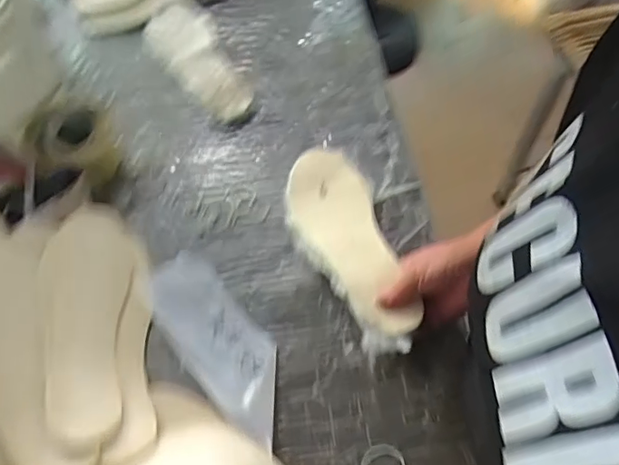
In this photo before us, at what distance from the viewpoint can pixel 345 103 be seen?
0.754 m

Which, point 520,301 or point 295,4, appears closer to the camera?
point 520,301

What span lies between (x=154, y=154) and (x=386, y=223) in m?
0.332

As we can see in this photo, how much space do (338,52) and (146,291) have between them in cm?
45.3

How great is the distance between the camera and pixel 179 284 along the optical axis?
0.621 metres

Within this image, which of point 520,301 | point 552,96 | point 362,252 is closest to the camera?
point 520,301

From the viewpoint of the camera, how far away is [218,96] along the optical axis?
0.763 meters

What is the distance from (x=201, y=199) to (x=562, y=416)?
526 millimetres

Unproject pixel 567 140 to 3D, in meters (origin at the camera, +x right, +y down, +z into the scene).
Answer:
(0.152, -0.054, 0.318)

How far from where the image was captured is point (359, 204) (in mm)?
659

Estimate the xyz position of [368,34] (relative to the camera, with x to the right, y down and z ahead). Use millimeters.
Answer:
(90, -303, 829)

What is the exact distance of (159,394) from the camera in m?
0.551

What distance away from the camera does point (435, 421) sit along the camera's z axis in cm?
53.1

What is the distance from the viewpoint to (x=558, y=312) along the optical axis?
0.264 meters

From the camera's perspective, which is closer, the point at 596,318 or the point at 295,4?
the point at 596,318

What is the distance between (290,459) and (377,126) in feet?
1.416

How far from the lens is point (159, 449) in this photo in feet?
1.643

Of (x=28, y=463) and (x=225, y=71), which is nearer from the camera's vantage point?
(x=28, y=463)

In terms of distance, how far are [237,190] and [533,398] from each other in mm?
496

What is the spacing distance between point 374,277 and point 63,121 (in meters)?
0.438

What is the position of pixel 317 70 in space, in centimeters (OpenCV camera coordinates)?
(1.1, -24.1, 80.2)

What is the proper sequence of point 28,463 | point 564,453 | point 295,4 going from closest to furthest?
point 564,453
point 28,463
point 295,4

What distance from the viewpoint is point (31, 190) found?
0.611m
